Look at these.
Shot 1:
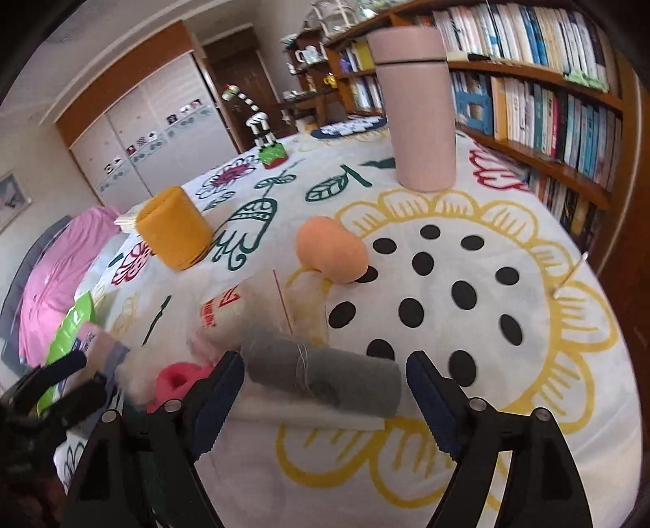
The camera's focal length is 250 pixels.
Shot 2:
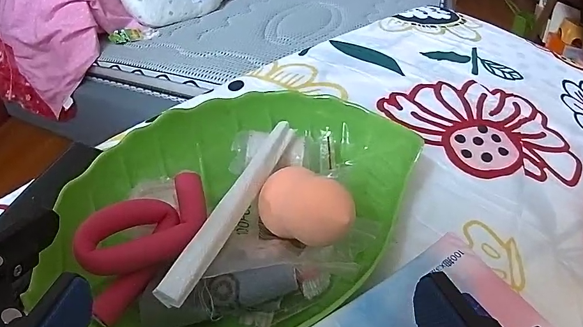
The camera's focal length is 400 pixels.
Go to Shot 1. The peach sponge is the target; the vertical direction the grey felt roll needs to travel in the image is up.
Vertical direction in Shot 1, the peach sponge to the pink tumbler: up.
